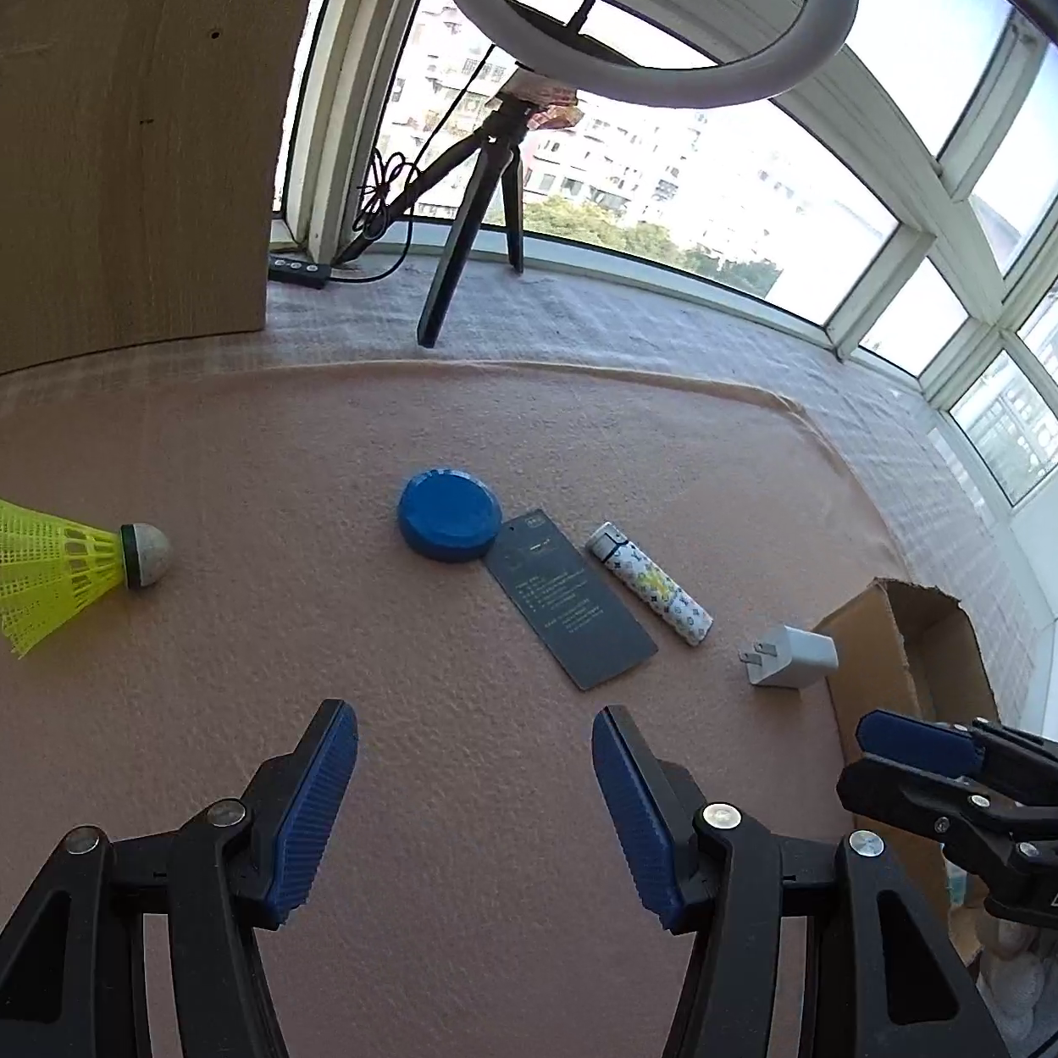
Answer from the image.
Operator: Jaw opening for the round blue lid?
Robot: About 49 millimeters across.
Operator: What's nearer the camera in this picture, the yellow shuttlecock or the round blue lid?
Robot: The yellow shuttlecock is closer.
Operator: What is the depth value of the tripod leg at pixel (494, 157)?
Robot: The camera is 284 millimeters from the tripod leg at pixel (494, 157).
